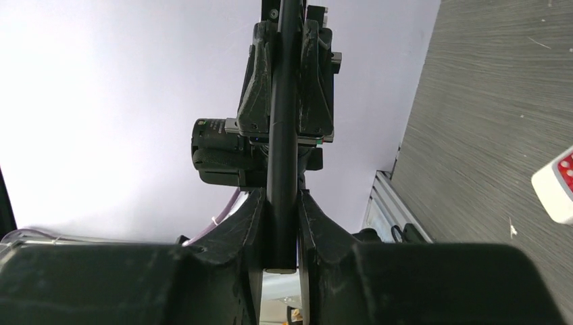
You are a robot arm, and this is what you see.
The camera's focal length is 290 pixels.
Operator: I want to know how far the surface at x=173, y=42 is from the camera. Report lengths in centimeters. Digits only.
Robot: 60.1
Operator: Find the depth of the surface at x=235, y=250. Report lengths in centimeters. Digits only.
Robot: 7.3
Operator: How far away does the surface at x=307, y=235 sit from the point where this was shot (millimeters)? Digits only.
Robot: 87
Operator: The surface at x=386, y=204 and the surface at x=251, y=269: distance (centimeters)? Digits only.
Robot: 62.4
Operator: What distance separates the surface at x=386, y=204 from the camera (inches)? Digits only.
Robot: 25.8
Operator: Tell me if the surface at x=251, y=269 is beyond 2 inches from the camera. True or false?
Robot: True
